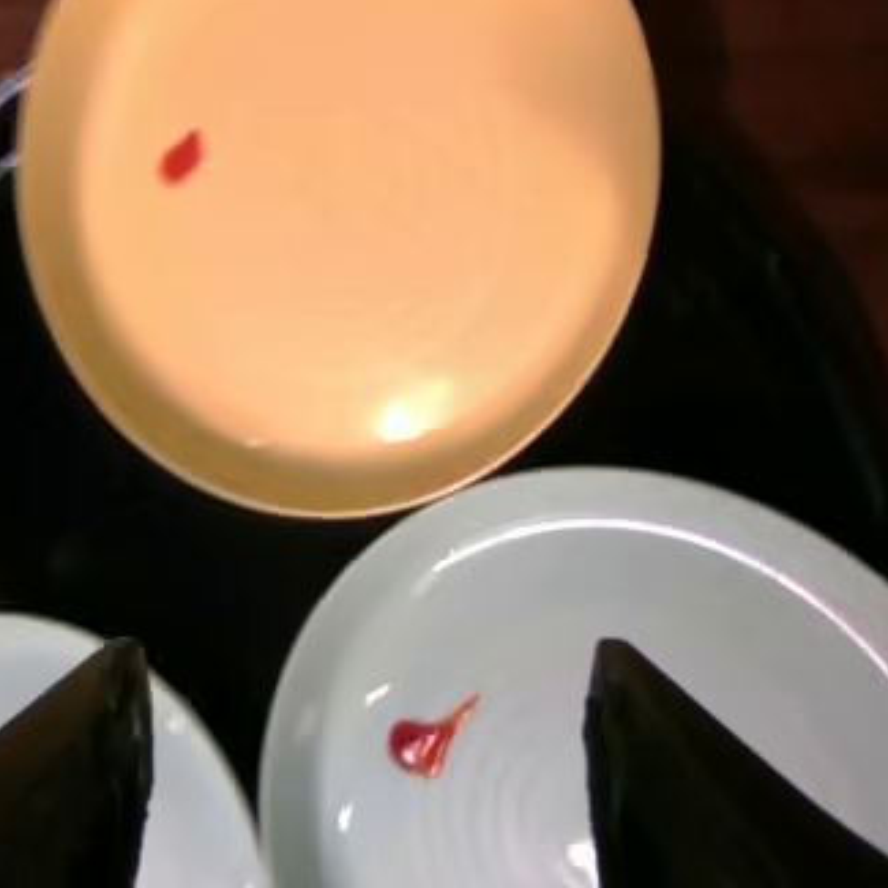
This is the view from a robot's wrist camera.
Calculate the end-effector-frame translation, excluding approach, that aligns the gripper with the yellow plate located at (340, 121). 1 centimeter left, then 4 centimeters up
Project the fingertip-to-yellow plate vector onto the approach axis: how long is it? 19 centimeters
